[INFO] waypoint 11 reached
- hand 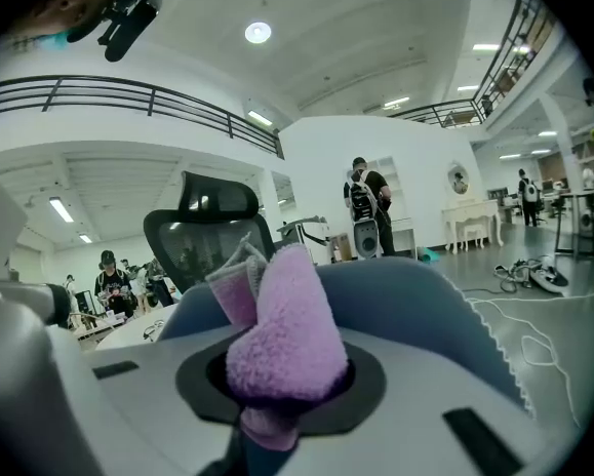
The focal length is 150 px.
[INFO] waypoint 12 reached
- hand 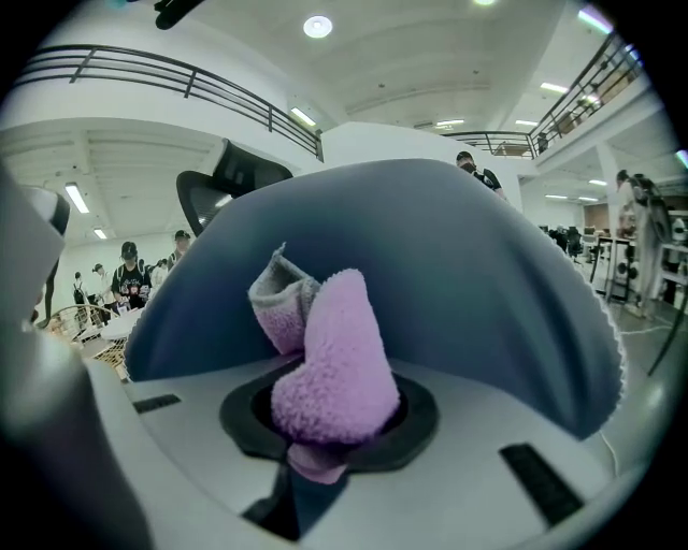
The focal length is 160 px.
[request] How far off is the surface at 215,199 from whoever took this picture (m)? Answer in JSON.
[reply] {"estimate_m": 0.33}
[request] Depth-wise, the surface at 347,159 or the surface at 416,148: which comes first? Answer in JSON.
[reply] {"estimate": "surface at 416,148"}
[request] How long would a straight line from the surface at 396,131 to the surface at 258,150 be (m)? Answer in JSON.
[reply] {"estimate_m": 2.47}
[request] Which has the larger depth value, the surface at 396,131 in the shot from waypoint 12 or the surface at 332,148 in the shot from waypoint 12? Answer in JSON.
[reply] {"estimate": "surface at 332,148 in the shot from waypoint 12"}
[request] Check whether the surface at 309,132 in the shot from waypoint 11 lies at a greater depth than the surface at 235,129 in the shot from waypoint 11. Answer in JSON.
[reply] {"estimate": true}
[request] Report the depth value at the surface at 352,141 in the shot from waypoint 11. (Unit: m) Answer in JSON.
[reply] {"estimate_m": 2.64}
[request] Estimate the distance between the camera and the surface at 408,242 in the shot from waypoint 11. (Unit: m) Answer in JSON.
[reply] {"estimate_m": 2.31}
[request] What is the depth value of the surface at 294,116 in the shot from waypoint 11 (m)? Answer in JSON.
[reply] {"estimate_m": 4.71}
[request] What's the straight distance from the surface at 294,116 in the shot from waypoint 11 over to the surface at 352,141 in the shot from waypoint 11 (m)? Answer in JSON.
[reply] {"estimate_m": 3.38}
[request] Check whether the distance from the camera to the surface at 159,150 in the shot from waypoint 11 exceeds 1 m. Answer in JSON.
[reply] {"estimate": true}
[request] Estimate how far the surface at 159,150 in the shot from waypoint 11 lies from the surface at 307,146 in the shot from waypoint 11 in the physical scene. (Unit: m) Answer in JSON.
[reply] {"estimate_m": 2.76}
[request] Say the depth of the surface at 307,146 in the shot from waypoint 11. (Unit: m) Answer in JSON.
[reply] {"estimate_m": 3.14}
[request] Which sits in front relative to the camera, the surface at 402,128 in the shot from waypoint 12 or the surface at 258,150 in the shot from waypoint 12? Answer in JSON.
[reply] {"estimate": "surface at 258,150 in the shot from waypoint 12"}
